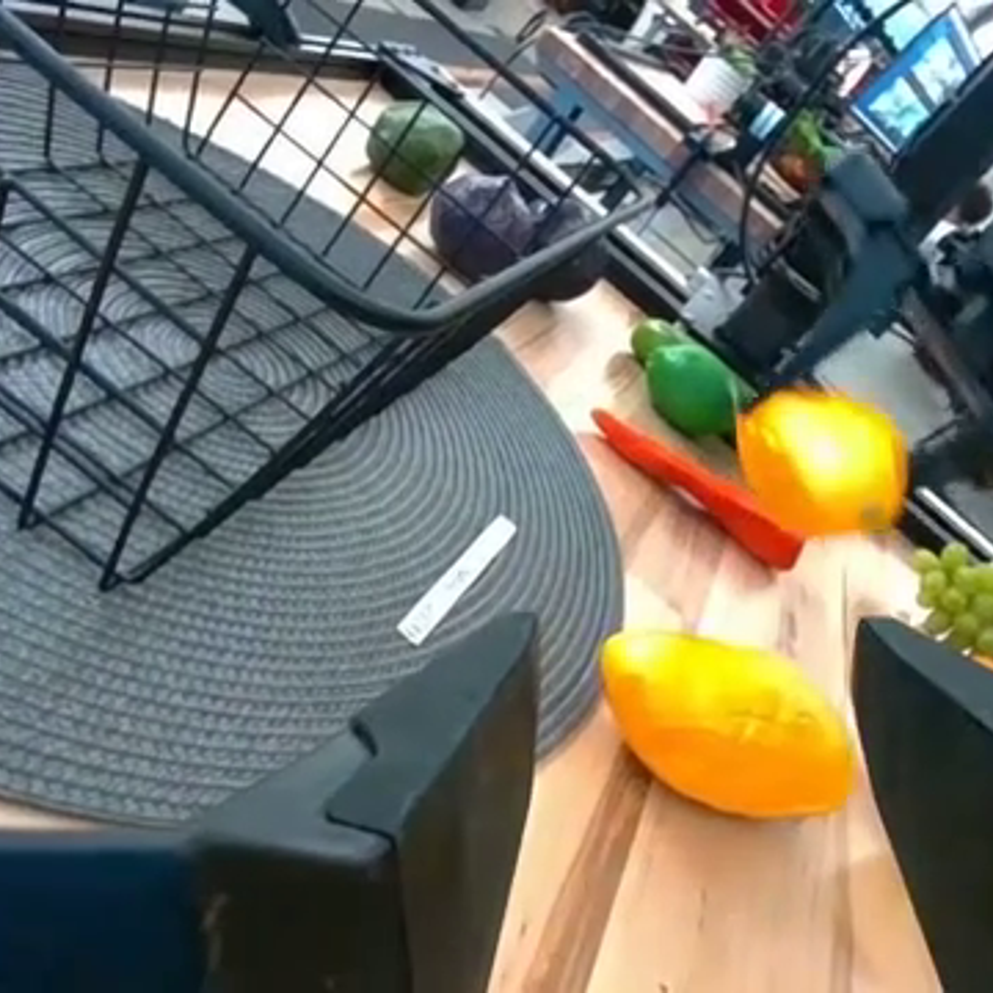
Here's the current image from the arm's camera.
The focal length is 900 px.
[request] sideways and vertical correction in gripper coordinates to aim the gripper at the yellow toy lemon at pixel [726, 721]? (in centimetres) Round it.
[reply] right: 2cm, down: 12cm
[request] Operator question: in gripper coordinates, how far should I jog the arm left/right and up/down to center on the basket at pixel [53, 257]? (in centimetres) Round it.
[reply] left: 21cm, up: 3cm
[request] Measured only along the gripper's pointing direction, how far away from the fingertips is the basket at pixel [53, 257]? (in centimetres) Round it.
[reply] 22cm
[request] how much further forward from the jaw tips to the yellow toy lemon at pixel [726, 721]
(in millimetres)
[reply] 164mm
